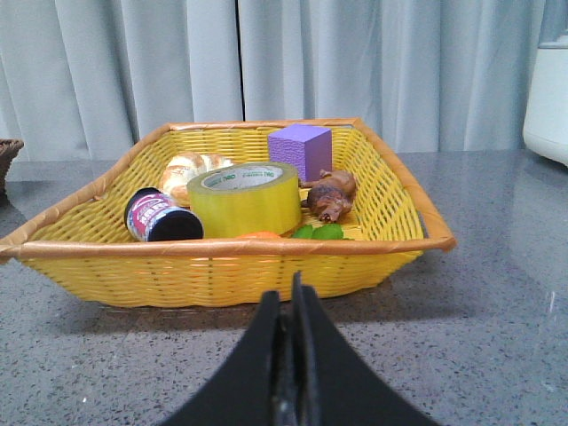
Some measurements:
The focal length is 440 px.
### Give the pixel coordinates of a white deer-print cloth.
I don't see any white deer-print cloth in this image.

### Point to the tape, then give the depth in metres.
column 247, row 200, 0.385 metres

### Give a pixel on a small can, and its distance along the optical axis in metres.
column 158, row 217, 0.348 metres

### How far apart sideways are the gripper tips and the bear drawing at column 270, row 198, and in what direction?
I don't see any bear drawing in this image.

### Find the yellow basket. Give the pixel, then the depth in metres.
column 223, row 267, 0.273 metres

